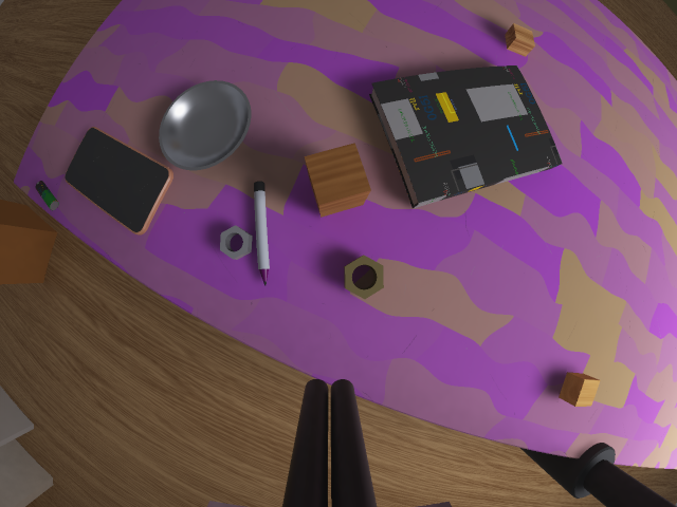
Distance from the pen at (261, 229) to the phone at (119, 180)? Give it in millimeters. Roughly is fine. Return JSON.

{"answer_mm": 172}

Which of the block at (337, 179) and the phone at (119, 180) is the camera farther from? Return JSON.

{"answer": "phone"}

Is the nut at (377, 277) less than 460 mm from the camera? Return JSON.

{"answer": true}

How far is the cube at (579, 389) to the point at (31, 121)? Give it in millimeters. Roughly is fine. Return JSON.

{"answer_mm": 2313}

